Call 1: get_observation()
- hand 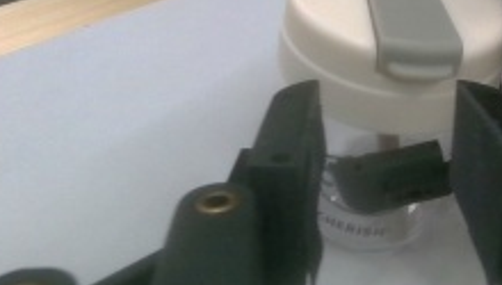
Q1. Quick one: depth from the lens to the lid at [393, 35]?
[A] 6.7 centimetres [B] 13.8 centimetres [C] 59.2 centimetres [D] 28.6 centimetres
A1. B

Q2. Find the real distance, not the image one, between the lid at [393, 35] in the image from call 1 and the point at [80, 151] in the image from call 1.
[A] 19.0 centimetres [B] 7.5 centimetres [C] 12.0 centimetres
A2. A

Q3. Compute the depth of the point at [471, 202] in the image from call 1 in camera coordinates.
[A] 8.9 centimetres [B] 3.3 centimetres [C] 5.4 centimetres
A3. A

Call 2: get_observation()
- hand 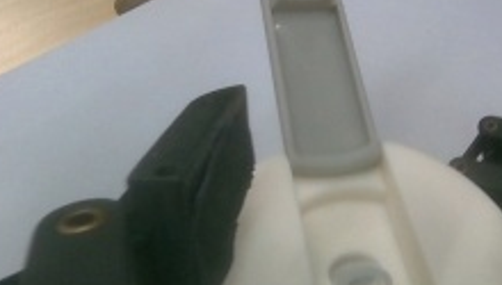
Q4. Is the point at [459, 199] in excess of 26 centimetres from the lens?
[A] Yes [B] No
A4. B

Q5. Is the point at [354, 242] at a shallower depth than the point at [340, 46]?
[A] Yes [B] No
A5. A

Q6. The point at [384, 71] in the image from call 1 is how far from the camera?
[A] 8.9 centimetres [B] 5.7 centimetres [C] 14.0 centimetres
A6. C

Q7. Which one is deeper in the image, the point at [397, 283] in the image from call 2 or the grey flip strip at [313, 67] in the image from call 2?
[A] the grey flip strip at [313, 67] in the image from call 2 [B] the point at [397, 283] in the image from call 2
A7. A

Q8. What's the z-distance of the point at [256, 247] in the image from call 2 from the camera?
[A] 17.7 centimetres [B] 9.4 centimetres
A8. B

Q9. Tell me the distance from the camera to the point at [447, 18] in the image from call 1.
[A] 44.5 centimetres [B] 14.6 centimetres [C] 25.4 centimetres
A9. B

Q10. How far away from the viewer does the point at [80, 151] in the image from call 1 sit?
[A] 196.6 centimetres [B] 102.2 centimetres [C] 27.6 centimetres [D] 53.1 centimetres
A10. C

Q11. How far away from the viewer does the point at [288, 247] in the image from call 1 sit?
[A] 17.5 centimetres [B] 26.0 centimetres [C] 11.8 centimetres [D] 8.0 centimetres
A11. D

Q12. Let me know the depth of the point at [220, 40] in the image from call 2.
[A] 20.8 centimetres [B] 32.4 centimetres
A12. B

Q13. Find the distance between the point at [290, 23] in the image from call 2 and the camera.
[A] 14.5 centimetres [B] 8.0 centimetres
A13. A

